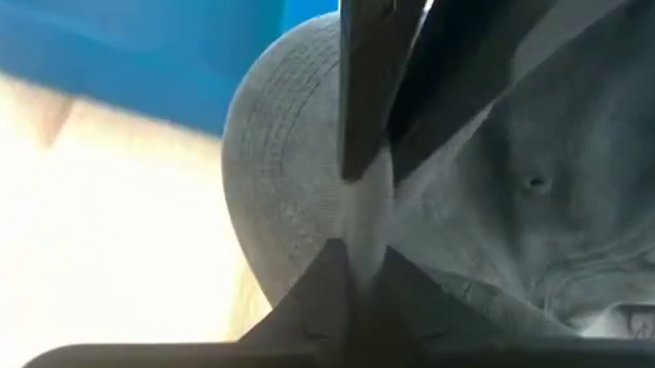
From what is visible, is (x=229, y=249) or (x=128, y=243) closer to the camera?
(x=128, y=243)

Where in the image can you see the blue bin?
[144, 20]

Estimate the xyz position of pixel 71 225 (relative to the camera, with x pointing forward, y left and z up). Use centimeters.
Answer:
(19.9, 12.6, -2.0)

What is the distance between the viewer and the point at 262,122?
11.5 cm

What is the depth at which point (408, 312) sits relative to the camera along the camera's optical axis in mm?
68

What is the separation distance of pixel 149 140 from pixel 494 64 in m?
0.21

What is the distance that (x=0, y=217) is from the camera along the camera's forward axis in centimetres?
18.5

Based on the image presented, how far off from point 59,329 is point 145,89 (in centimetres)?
12.3

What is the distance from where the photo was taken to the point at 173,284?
8.51 inches

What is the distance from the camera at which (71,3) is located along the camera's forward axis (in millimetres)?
236

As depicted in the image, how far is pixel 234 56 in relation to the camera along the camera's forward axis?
28.2 centimetres

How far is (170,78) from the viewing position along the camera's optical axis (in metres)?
0.20

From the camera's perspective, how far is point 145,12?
260 millimetres

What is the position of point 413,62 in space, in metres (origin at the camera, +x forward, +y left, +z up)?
(0.076, -0.016, 0.022)

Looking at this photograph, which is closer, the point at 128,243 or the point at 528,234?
the point at 528,234

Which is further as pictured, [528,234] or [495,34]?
[528,234]

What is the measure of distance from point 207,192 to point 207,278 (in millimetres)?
51

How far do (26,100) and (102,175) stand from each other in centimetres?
5.3
